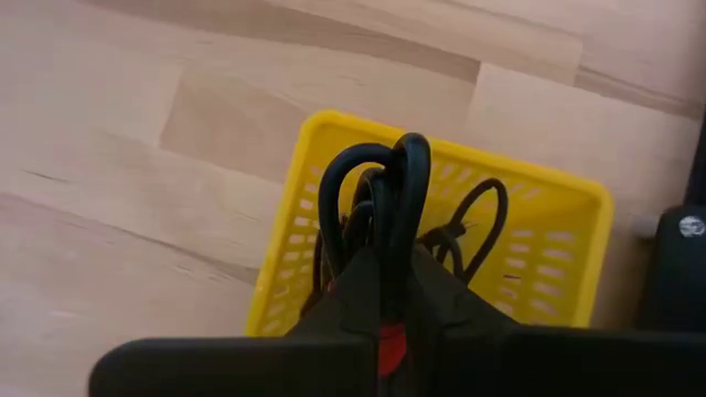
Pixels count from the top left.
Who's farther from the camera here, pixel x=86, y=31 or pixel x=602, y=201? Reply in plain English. Of pixel x=86, y=31 and pixel x=602, y=201, the one sitting further away is pixel x=86, y=31.
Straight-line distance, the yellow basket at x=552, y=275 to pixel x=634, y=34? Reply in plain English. Between the yellow basket at x=552, y=275 and pixel x=634, y=34, the distance is 14.7 centimeters.
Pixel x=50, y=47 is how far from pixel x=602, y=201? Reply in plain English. The real-world distance between pixel x=602, y=201 and pixel x=50, y=47 is approximately 27.9 centimeters.
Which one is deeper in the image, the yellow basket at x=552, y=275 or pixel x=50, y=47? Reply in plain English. Of pixel x=50, y=47 and the yellow basket at x=552, y=275, the one with the larger depth is pixel x=50, y=47.
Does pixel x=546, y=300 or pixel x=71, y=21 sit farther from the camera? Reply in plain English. Comparing how far pixel x=546, y=300 and pixel x=71, y=21 are from the camera, the farther is pixel x=71, y=21.
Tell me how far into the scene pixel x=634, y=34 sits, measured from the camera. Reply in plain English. Pixel x=634, y=34 appears at a camera distance of 19.0 centimeters.
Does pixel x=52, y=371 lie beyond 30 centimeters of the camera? no
